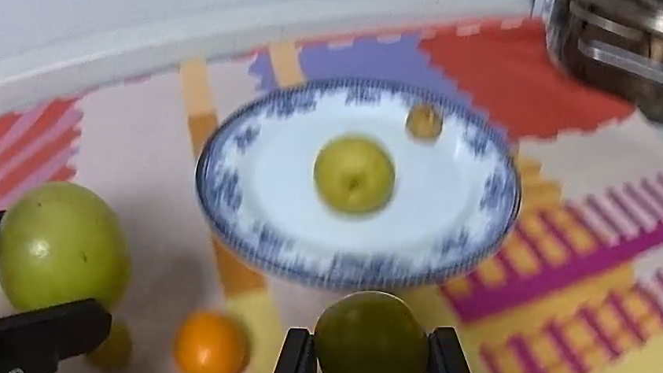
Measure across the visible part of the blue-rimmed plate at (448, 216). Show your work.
Actual size ≈ 21.5 cm
Opposite edges: (197, 184), (519, 184)
Size in the image = 519 - 197 = 322 px
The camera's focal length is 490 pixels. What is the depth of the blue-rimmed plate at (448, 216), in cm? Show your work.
Depth = focal length · actual size / size in the image = 490 · 21.5 / 322 = 32.7 cm
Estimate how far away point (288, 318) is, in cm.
24.8
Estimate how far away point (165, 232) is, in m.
0.287
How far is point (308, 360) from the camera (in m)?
0.107
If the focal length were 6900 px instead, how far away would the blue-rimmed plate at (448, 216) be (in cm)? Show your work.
Depth = focal length · actual size / size in the image = 6900 · 21.5 / 322 = 460.7 cm
